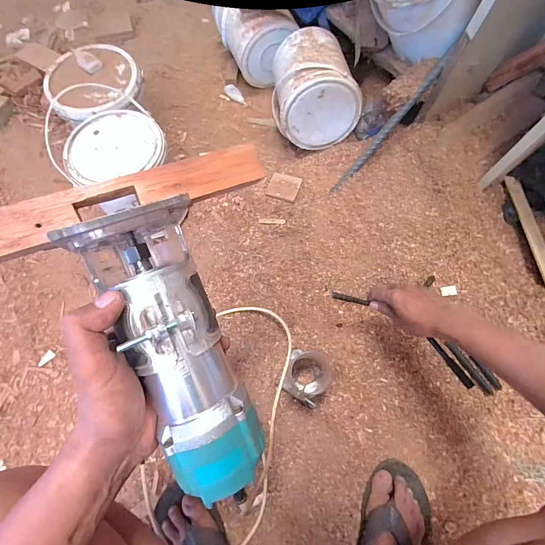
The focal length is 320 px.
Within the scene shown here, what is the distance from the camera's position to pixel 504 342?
0.383m

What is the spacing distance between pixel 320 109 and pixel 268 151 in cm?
18.4

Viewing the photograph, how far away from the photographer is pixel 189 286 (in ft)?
0.754

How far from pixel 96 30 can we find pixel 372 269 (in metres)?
1.191

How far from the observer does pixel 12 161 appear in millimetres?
863

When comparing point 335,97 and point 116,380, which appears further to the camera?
point 335,97

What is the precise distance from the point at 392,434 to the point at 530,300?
39.3 cm

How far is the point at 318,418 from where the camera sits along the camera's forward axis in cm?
61.6

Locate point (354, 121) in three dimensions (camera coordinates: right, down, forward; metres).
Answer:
(0.193, -0.357, 0.767)

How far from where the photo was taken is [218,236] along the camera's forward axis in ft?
2.493

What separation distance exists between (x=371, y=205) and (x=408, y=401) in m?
0.413

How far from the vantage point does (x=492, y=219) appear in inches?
28.39

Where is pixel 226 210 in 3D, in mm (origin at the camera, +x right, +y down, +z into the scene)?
(-112, -150, 784)

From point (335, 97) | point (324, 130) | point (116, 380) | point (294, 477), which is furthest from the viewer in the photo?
point (324, 130)

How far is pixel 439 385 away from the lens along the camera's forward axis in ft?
2.093

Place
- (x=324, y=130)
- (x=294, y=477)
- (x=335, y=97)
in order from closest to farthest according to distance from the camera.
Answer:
(x=294, y=477)
(x=335, y=97)
(x=324, y=130)

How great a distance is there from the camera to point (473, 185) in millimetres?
701

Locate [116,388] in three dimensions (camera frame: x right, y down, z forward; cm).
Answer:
(-9.6, 7.2, 20.0)

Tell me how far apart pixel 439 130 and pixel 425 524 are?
76.4 cm

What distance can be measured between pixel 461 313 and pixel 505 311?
0.312 meters

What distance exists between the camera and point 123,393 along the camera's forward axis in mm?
204

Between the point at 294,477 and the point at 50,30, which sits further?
the point at 50,30
